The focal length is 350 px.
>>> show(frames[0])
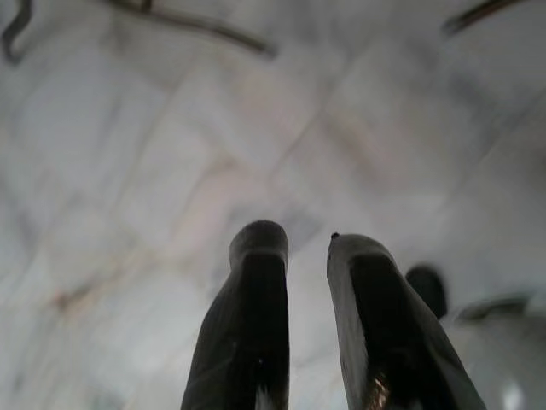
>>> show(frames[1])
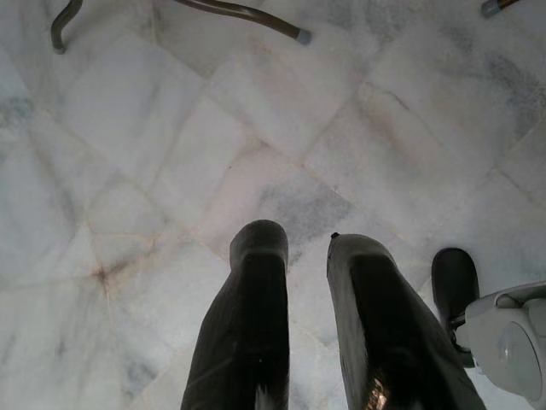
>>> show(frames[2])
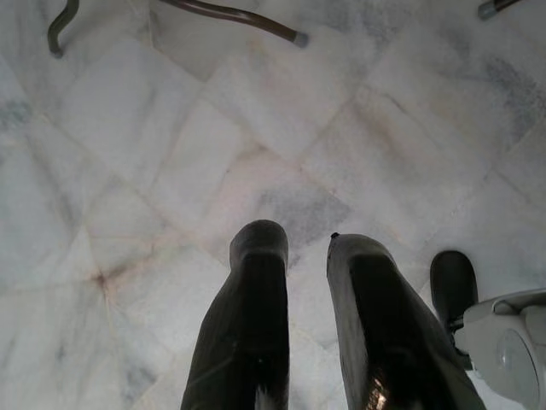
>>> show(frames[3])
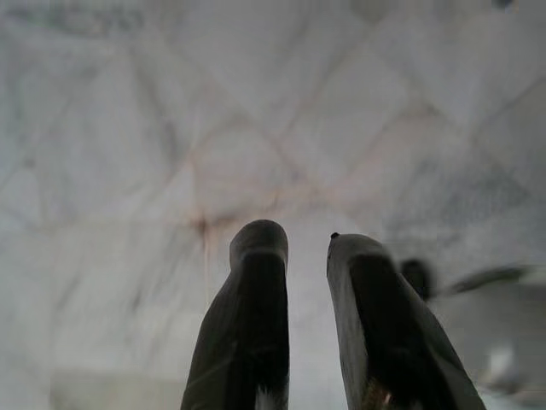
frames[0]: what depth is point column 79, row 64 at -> 81.9 cm
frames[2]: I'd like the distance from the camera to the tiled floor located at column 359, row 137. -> 67.7 cm
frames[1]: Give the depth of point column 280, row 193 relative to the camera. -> 71.2 cm
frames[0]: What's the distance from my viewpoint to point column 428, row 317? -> 8.3 cm
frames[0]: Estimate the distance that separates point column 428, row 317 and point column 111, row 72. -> 89.2 cm
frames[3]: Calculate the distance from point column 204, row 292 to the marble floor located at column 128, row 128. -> 41.5 cm
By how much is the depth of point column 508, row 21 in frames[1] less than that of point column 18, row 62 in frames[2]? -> 30.8 cm
